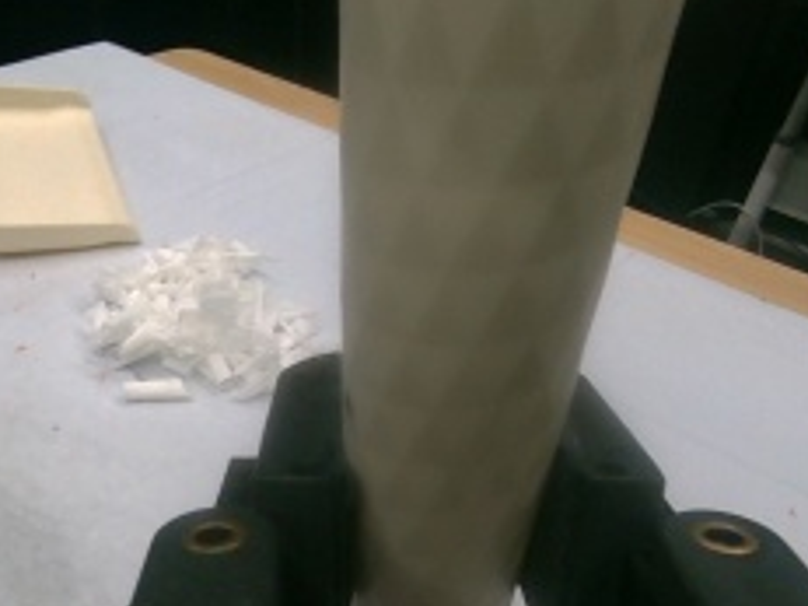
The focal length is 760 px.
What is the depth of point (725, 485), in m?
0.323
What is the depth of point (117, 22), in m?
1.310
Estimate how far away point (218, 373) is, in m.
0.348
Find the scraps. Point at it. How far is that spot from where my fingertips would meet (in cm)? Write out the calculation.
Where the fingertips would meet: pixel (422, 454), depth ≈ 11.2 cm
Scraps: pixel (190, 317), depth ≈ 36.3 cm
Forward = object depth - fingertip depth = 36.3 - 11.2 = 25.1 cm
Right of the fingertips ≈ -9.0 cm
Down from the fingertips ≈ -4.7 cm
Distance = sqrt(forward^2 + right^2 + down^2) = sqrt(25.1^2 + (-9.0)^2 + (-4.7)^2) = 27.1 cm
